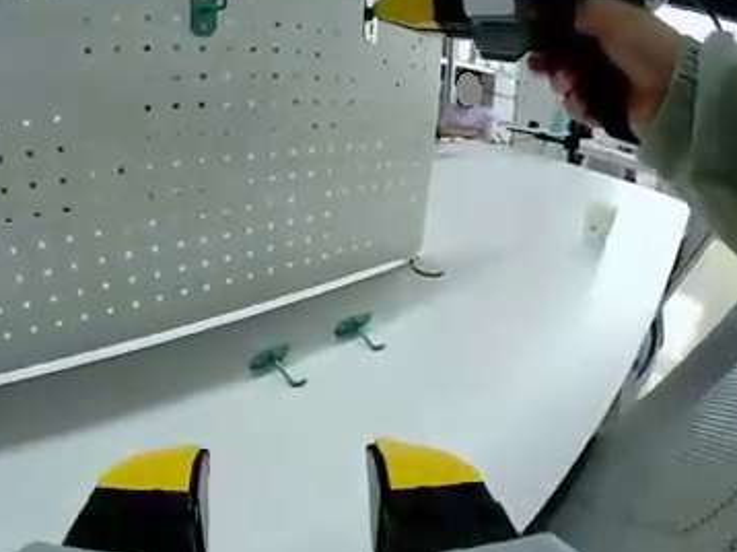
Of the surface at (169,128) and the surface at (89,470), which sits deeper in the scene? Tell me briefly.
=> I think the surface at (169,128).
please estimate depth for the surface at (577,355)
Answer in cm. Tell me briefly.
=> That's 46.4 cm.
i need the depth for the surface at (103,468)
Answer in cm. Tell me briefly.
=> It's roughly 25.0 cm from the lens.
